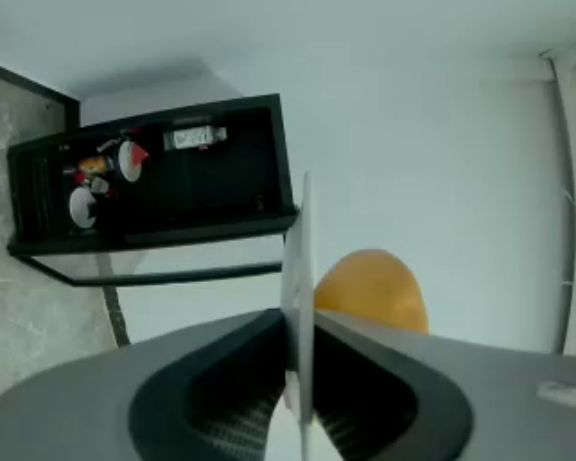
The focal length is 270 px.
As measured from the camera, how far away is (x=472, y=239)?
4.169 ft

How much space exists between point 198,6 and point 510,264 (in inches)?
74.61

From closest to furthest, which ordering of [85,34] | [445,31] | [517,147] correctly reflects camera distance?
1. [85,34]
2. [445,31]
3. [517,147]

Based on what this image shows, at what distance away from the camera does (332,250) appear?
124.5 centimetres

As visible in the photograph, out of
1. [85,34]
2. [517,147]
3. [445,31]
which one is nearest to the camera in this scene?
[85,34]

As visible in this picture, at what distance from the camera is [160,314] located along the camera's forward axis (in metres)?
1.196

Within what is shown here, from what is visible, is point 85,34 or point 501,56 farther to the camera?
point 501,56

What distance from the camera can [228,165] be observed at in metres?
0.996

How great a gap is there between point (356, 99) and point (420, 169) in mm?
456

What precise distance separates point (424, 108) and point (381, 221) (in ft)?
1.927

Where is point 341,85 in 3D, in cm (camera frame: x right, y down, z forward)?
(24.6, -64.4, 107.9)

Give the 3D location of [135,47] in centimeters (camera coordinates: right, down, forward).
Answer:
(-53.2, -61.1, 71.6)

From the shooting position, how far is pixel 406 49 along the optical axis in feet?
3.163

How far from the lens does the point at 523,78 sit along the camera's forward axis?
3.532ft

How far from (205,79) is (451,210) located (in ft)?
4.394

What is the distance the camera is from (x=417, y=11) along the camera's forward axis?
0.680m

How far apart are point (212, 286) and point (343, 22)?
117.0cm

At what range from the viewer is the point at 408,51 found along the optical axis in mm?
984

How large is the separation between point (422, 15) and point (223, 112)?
30.59 inches

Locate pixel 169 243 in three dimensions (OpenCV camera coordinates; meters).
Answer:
(-0.333, 0.042, 0.733)

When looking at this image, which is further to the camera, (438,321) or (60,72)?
(438,321)

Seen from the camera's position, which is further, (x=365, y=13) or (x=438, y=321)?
(x=438, y=321)

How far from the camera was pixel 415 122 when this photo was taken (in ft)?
3.746
